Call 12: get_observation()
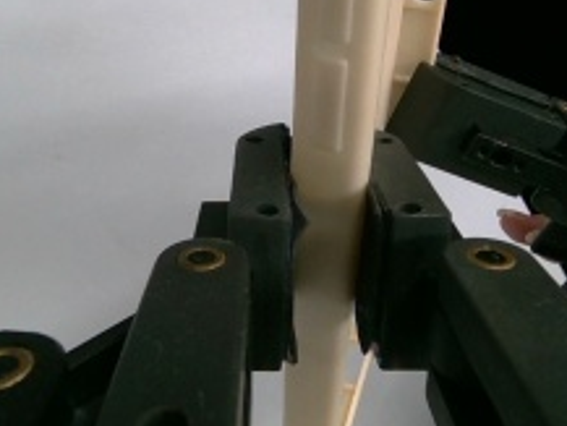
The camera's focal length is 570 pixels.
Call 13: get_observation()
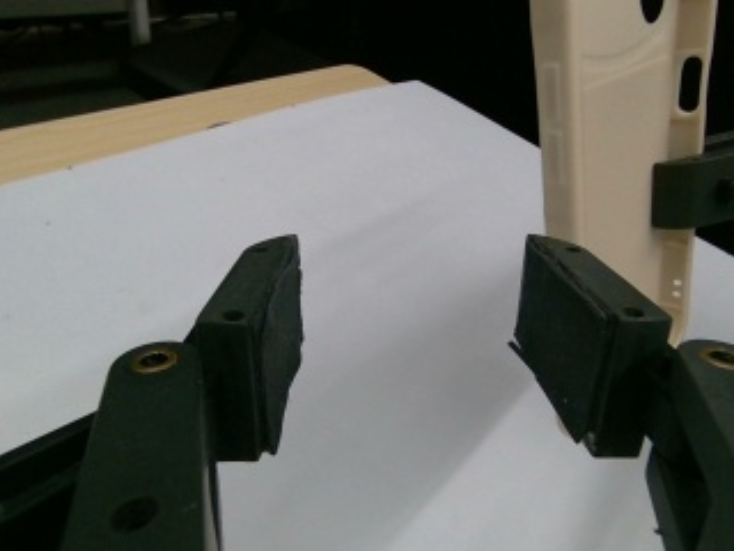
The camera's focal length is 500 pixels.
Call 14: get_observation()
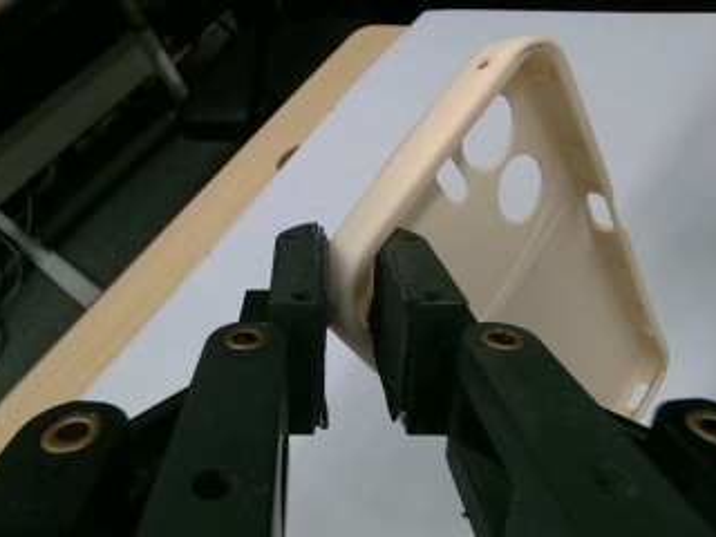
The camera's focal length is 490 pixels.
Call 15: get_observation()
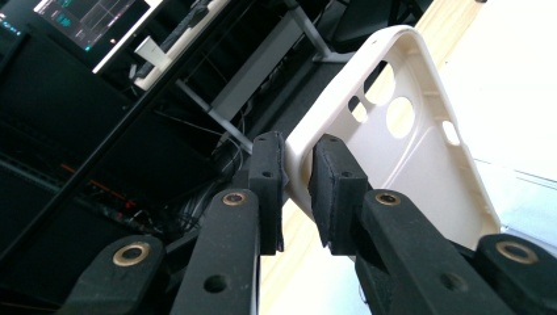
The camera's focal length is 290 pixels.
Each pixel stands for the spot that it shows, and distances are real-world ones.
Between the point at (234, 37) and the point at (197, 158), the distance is seventy-seven centimetres.
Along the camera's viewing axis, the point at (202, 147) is one hundred eighty-four centimetres out.
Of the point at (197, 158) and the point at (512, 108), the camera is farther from the point at (197, 158).
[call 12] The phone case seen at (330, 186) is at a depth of nine centimetres.
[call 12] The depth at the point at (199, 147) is twenty-seven centimetres.
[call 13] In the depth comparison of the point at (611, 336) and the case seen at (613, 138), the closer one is the point at (611, 336).
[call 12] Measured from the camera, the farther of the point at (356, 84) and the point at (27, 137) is the point at (27, 137).
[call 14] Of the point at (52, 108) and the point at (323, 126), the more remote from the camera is the point at (52, 108).
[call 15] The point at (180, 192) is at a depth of one hundred sixty-eight centimetres.
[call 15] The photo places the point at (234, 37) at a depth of one hundred seventy-three centimetres.
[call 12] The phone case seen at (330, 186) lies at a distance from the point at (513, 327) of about four centimetres.
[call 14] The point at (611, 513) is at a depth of five centimetres.
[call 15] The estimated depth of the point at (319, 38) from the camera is one hundred sixty-seven centimetres.
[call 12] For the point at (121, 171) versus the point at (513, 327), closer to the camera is the point at (513, 327).
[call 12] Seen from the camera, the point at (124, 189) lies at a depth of twenty-three centimetres.
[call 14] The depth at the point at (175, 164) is one hundred sixty-nine centimetres.
